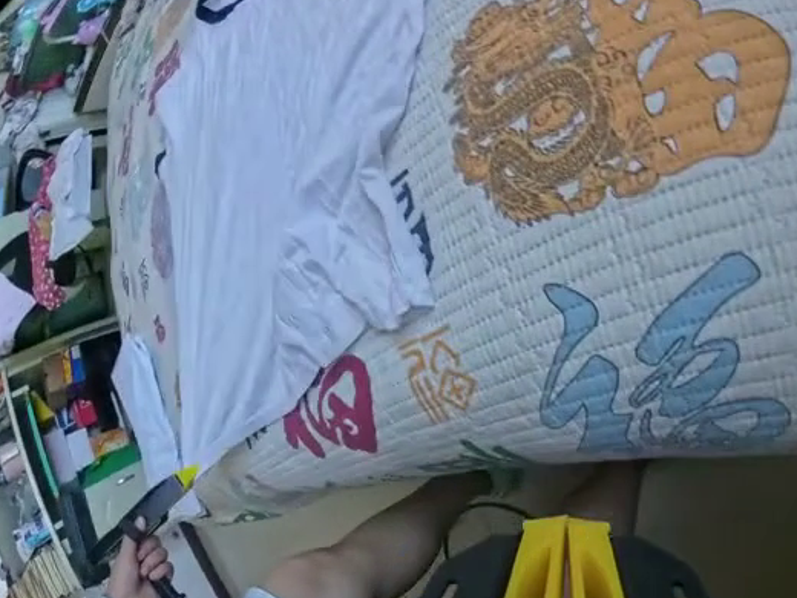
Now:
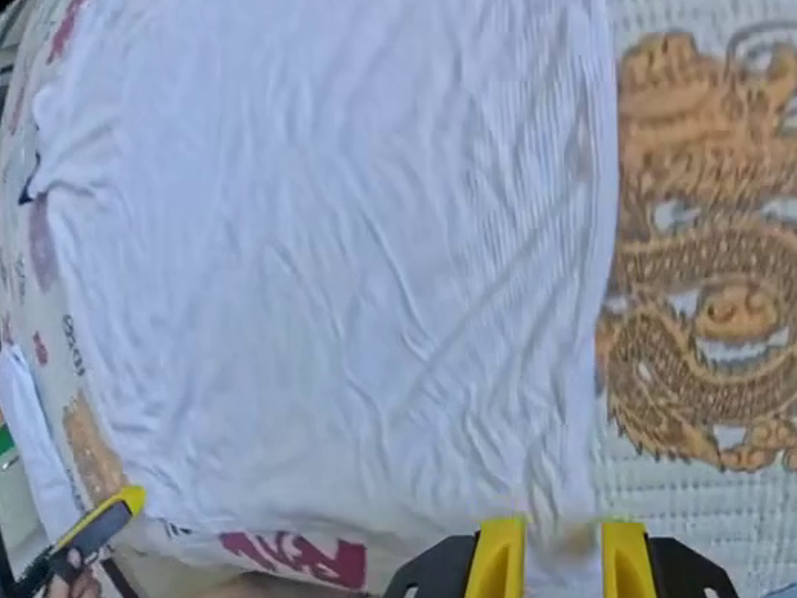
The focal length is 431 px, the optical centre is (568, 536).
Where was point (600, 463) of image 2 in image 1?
[497, 244]
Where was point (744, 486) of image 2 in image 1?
[592, 222]
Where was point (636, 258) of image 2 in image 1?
[491, 114]
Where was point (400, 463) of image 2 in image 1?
[386, 294]
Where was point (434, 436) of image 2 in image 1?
[403, 266]
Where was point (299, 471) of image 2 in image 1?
[330, 330]
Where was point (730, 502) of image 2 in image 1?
[587, 238]
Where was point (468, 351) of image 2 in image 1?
[417, 203]
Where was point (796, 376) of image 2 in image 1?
[599, 135]
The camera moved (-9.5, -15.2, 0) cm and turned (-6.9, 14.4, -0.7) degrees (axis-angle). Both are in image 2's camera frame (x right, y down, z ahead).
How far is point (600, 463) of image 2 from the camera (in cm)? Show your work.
Match in image 1: (497, 244)
Lens distortion: too large to triangulate
Depth by eye ≈ 16.5 cm
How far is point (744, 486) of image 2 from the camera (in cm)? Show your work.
Match in image 1: (592, 222)
Lens distortion: too large to triangulate
Depth by eye ≈ 15.4 cm
